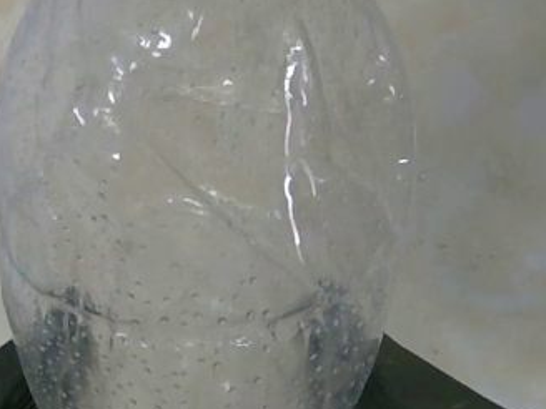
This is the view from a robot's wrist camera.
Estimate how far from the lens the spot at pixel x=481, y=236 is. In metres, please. 0.216 metres
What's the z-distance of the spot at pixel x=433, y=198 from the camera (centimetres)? 22.5 centimetres
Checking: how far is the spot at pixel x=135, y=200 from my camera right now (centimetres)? 7.5 centimetres
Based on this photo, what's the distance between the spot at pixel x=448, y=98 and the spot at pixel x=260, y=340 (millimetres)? 163 millimetres
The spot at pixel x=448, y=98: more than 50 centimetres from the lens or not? No
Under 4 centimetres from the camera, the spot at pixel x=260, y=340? No
